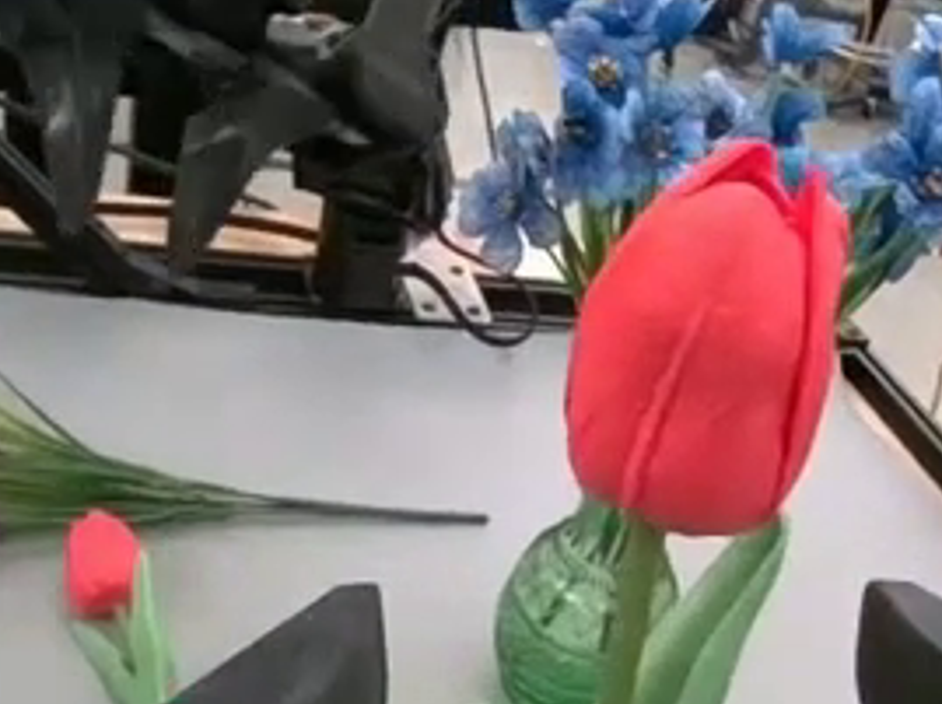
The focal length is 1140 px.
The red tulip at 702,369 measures 0.03 m across.
